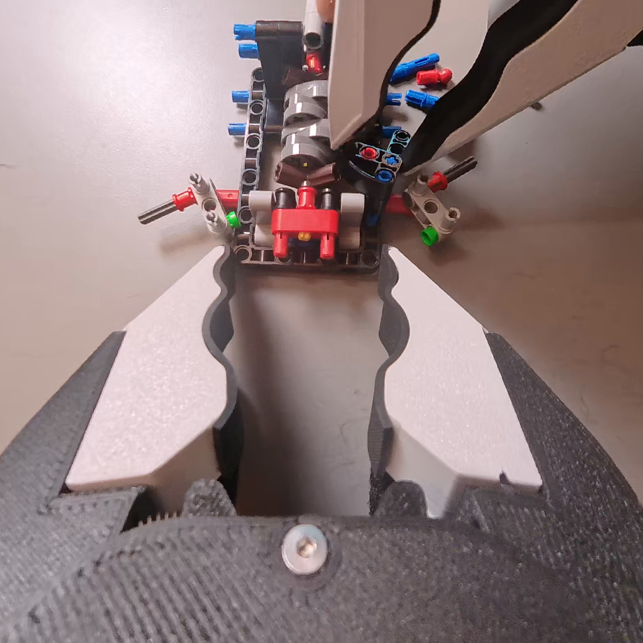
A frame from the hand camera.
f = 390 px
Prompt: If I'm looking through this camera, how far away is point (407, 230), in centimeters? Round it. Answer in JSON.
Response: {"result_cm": 16}

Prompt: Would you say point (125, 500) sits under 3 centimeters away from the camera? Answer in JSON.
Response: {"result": false}

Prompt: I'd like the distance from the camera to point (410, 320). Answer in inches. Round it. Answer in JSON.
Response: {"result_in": 4}

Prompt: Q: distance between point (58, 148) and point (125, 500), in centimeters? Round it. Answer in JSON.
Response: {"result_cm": 16}

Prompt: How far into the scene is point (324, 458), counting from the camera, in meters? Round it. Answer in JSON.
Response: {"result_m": 0.15}

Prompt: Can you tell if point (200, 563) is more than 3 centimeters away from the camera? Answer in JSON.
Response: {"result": true}

